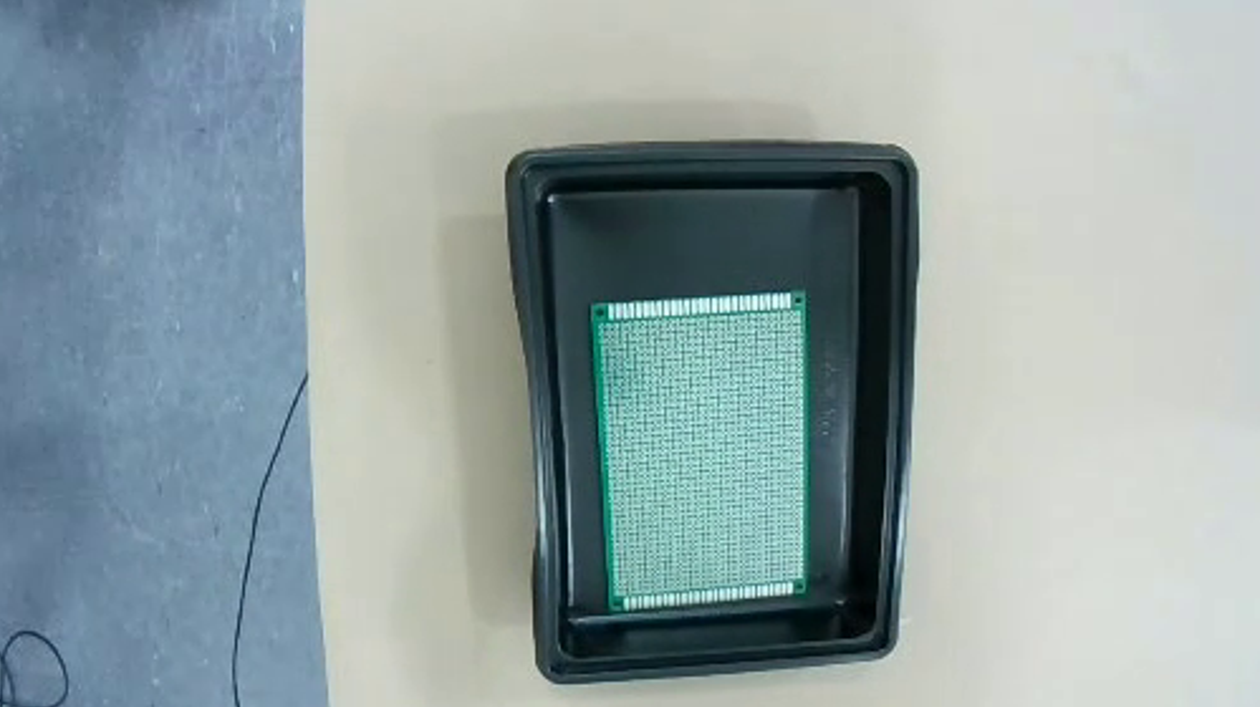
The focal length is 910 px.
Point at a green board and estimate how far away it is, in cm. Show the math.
Position in the image: (700, 374)
Opposite edges: (602, 458), (806, 446)
Apparent span = √((806 - 602)² + (458 - 446)²) = 204 px
Real span ≈ 7.8 cm
Distance = focal length · real span / apparent span = 910 · 7.8 / 204 = 34.8 cm
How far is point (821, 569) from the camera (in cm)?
34.6
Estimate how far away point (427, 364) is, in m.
0.328
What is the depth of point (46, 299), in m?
1.187
